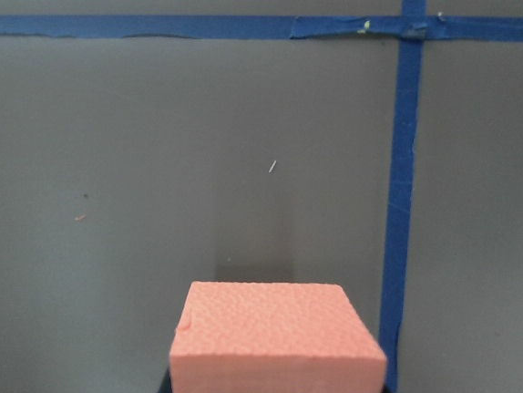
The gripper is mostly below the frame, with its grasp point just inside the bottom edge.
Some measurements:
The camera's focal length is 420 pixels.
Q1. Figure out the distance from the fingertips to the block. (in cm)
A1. The gap between the jaw tips and the block is about 5.2 centimetres.

